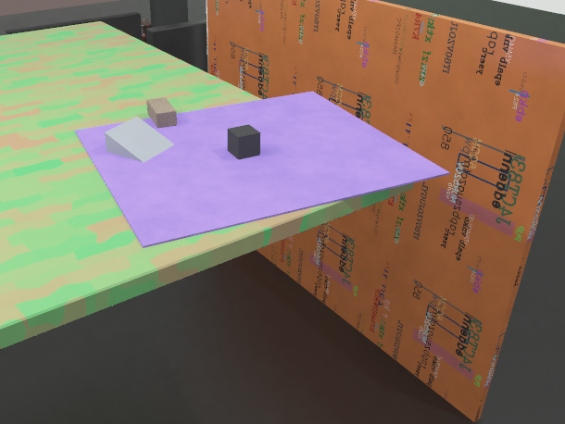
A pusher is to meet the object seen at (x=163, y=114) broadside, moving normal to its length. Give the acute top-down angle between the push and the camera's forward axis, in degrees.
66
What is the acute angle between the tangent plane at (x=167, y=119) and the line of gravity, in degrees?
0
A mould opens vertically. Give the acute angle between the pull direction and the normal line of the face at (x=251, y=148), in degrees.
90
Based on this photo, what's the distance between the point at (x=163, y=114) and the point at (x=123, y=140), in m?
0.11
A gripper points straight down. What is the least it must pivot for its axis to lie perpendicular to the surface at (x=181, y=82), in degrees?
0
